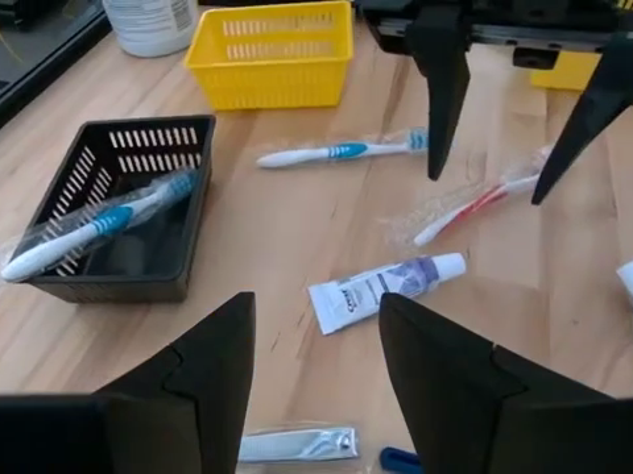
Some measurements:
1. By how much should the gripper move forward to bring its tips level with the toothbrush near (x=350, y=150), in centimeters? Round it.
approximately 27 centimeters
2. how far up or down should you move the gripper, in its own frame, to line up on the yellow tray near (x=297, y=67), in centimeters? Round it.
7 centimeters up
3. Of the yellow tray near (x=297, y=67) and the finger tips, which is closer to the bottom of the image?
the finger tips
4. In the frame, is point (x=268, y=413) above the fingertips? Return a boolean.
false
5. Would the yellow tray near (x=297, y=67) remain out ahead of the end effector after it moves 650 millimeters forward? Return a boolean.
false
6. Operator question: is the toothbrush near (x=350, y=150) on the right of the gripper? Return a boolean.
true
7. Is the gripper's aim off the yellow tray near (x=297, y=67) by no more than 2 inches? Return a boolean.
false
